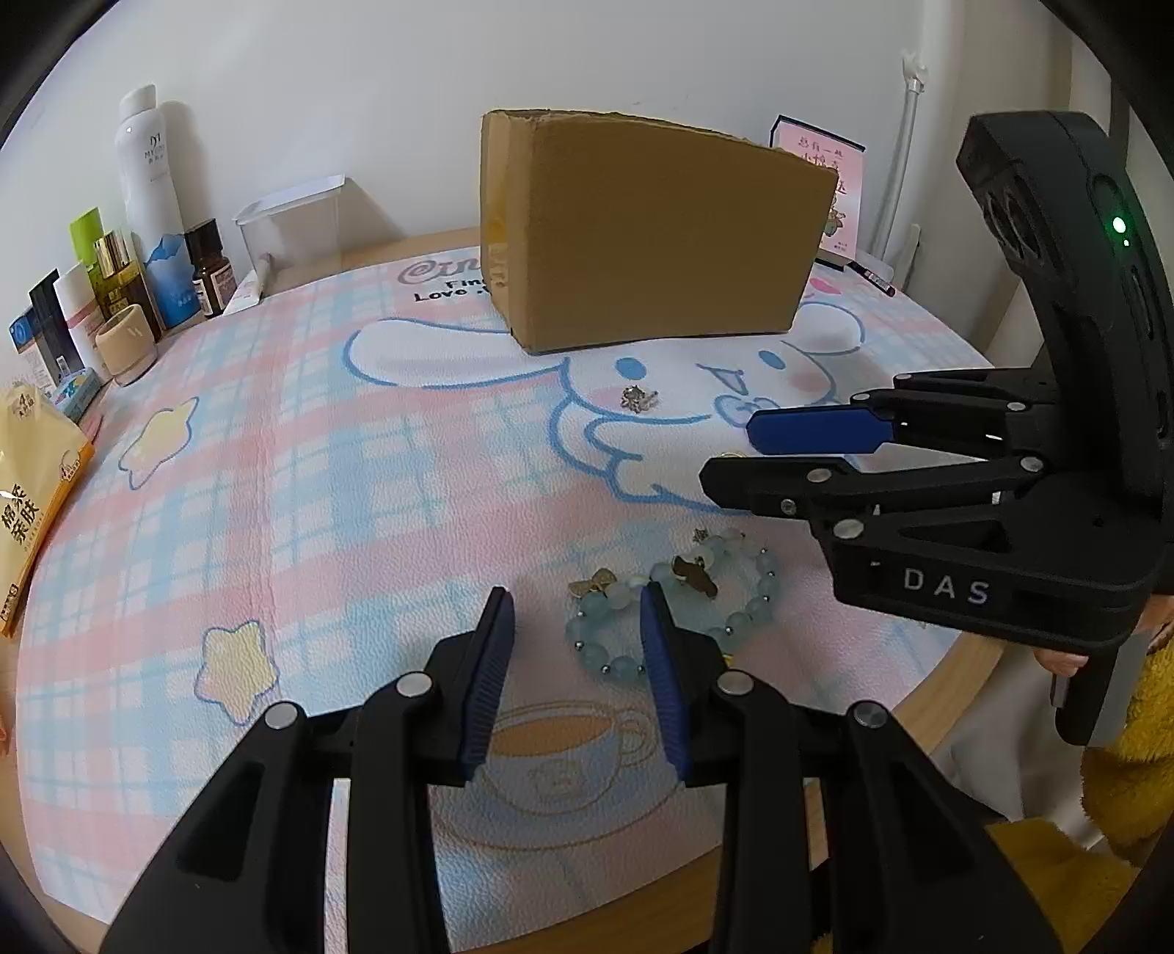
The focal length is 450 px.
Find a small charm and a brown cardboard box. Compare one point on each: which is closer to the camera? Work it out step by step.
Small charm: at (605, 577), depth ≈ 13.8 cm
Brown cardboard box: at (617, 227), depth ≈ 17.2 cm
Depths: 13.8 < 17.2
Closer: small charm
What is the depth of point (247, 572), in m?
0.125
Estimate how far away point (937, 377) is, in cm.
12.8
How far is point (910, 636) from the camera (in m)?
0.127
